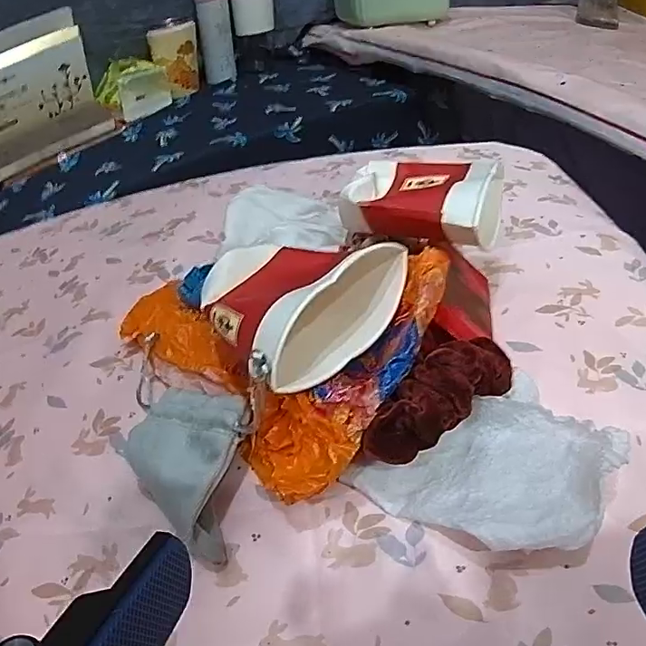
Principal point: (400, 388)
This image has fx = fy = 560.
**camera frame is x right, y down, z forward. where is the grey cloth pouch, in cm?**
(-10.6, 4.2, 24.9)

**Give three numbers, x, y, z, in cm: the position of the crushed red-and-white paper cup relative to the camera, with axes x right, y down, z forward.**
(-3.8, -2.2, 23.2)

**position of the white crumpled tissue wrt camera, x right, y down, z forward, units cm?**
(3.9, 4.8, 23.7)

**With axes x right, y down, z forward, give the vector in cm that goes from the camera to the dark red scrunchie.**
(1.3, 1.0, 23.6)

